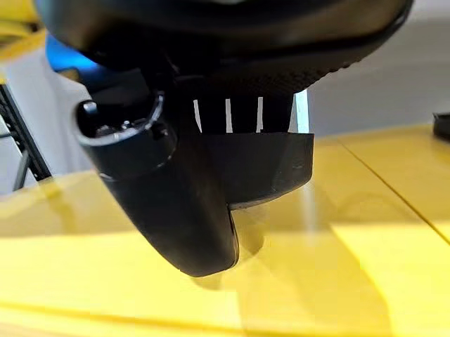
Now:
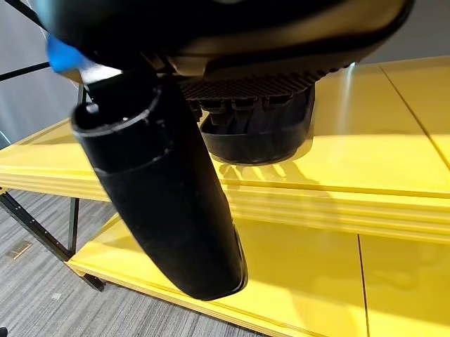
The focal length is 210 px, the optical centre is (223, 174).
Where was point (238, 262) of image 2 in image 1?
on the gripper
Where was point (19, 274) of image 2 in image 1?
out of view
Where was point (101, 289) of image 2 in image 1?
out of view
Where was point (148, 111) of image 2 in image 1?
on the gripper
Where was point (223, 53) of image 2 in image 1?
on the gripper
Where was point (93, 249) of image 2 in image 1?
out of view
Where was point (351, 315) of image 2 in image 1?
out of view
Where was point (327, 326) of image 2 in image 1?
out of view
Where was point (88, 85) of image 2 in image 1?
on the gripper
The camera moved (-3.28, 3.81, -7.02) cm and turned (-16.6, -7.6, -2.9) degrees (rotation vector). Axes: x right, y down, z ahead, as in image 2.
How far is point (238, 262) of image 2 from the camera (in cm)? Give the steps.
Match in image 1: it moves with the camera, so can't triangulate
Depth ≈ 9.4 cm
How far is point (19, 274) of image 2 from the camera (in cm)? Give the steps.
Match in image 1: out of view, so can't triangulate
Depth ≈ 105.3 cm
